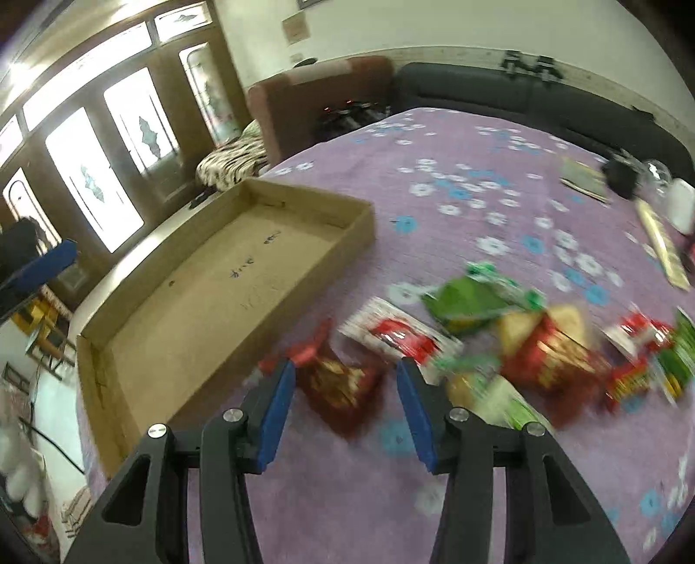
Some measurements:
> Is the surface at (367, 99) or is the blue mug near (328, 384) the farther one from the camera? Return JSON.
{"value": null}
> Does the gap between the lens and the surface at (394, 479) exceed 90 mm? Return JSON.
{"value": true}
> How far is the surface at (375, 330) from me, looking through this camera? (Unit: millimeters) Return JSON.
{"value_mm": 169}
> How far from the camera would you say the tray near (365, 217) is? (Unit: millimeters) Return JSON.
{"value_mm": 214}
